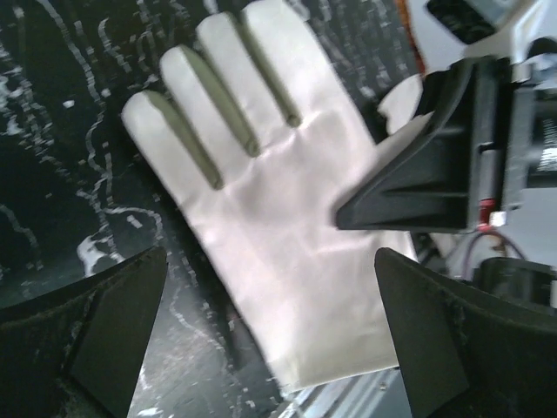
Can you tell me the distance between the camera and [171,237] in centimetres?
25.8

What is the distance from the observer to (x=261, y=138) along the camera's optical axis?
0.22m

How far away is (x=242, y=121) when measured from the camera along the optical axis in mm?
225

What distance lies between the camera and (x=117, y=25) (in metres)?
0.25

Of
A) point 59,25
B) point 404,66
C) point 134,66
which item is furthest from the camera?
point 404,66

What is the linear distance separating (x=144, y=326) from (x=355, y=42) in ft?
1.50

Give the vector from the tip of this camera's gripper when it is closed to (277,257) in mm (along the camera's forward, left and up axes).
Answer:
(89, -4, -13)

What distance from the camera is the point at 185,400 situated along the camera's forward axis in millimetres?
248

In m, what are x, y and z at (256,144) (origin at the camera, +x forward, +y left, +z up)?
(0.225, 0.010, 0.045)

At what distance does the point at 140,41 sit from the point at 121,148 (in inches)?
3.54

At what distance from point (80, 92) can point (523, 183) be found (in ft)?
0.93

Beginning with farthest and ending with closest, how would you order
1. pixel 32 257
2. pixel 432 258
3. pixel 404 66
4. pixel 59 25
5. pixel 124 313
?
pixel 404 66 > pixel 432 258 > pixel 59 25 > pixel 32 257 > pixel 124 313

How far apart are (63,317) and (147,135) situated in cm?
16.3

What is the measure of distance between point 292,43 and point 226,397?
264 mm

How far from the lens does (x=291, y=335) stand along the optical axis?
24.4 centimetres

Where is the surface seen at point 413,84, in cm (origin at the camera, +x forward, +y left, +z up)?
(51.3, -21.5, 19.4)

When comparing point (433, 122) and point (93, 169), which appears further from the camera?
point (93, 169)

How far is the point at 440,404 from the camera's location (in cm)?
9.2

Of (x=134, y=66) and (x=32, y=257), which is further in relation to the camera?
(x=134, y=66)

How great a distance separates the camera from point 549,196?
1.863 ft

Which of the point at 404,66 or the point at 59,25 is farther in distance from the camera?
the point at 404,66

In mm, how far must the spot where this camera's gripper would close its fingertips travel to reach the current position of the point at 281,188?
87

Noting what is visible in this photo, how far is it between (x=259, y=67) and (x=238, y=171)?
68 mm

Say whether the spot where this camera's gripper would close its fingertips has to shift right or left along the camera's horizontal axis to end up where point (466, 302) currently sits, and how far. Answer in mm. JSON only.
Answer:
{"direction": "right", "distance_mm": 50}

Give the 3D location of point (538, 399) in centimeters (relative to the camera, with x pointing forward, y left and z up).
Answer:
(6.2, -4.9, -3.4)

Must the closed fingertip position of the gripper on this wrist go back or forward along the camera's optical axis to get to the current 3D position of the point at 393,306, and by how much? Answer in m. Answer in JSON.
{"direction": "back", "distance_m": 0.021}

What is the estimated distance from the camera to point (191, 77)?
0.715 feet
